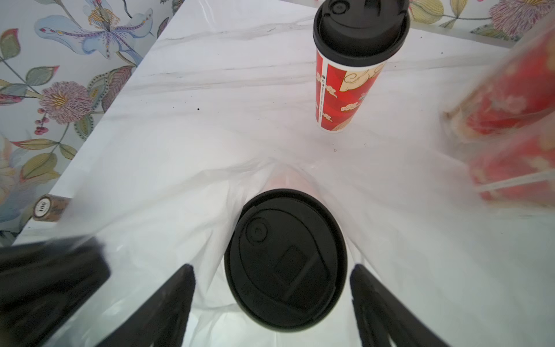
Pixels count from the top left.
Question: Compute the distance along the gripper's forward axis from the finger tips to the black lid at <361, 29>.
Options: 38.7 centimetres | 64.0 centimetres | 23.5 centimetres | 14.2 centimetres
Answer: 14.2 centimetres

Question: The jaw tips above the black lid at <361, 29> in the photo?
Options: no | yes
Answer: no

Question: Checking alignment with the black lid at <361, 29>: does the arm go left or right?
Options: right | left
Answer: right

